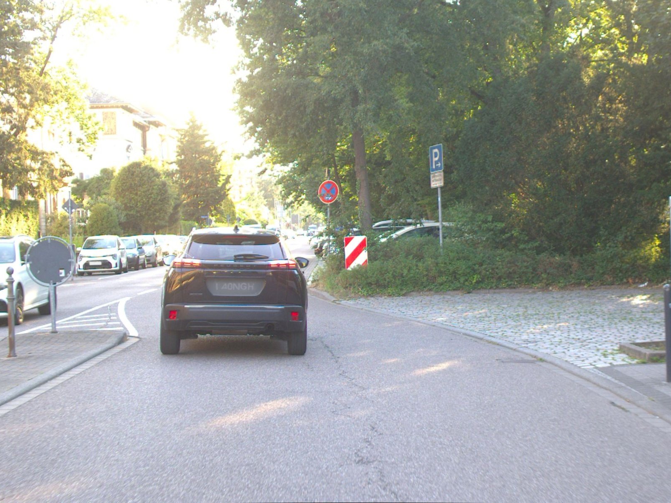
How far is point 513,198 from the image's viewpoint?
34.9 meters

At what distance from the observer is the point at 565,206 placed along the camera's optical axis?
105 feet

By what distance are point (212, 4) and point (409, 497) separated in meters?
25.9

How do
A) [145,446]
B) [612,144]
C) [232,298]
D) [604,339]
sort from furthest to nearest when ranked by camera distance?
[612,144] > [604,339] > [232,298] > [145,446]

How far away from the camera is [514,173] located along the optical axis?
32072 mm

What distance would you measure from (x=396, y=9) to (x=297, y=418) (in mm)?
19992

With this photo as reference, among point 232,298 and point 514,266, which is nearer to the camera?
point 232,298

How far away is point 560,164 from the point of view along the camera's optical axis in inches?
1250

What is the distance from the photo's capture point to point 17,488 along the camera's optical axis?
27.3 ft

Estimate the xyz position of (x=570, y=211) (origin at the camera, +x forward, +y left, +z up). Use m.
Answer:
(32.07, -5.26, 0.90)

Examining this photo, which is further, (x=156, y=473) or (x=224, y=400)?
(x=224, y=400)

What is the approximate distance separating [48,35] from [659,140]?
118ft

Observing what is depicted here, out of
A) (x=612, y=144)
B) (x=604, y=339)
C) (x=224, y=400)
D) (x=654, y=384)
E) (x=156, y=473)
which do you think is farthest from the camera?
(x=612, y=144)

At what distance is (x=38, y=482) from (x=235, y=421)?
9.88 feet

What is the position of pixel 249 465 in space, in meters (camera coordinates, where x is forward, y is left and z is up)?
(9.35, 0.56, -1.38)

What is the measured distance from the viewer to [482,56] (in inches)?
1600

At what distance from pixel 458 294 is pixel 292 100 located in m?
5.94

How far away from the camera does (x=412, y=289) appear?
3169 centimetres

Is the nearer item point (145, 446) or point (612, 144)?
point (145, 446)

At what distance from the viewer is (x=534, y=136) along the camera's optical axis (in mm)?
31856

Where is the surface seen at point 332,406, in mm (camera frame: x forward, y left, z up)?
(12460, 29, -1336)

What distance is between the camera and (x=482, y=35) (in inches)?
1415

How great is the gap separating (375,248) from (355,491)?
24.2 meters
